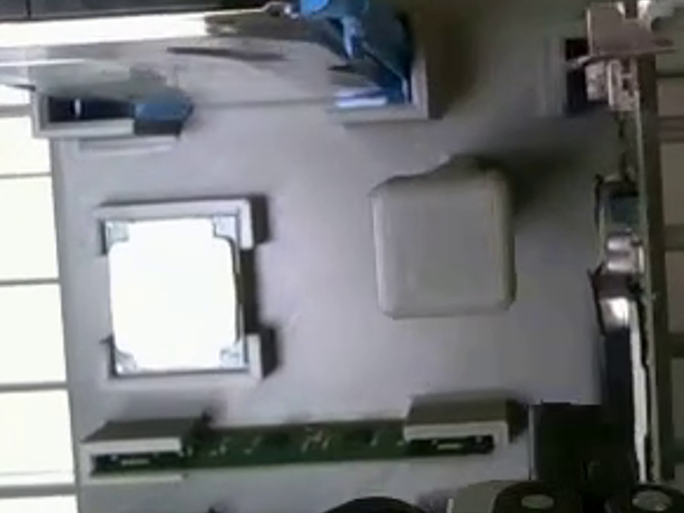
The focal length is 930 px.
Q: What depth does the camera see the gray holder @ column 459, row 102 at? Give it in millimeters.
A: Around 322 millimeters.
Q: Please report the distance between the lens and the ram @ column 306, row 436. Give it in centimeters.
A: Its depth is about 33.8 centimeters.
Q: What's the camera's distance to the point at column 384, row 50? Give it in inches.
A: Depth: 9.6 inches.
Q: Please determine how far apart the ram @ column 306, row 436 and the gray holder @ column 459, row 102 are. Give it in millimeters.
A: Roughly 129 millimeters in a straight line.
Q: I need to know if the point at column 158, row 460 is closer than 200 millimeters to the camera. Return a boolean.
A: False
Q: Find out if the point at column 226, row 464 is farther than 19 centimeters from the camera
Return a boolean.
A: True
